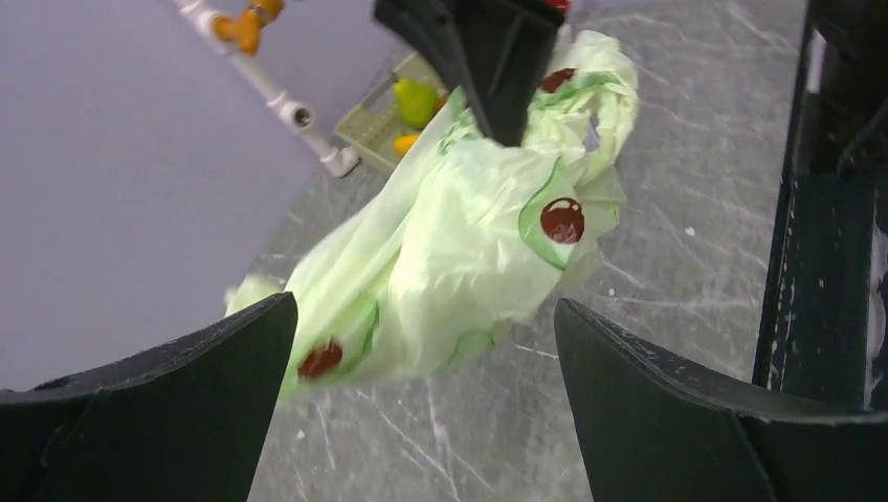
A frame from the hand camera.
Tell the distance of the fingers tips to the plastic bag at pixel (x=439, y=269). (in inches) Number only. 2.1
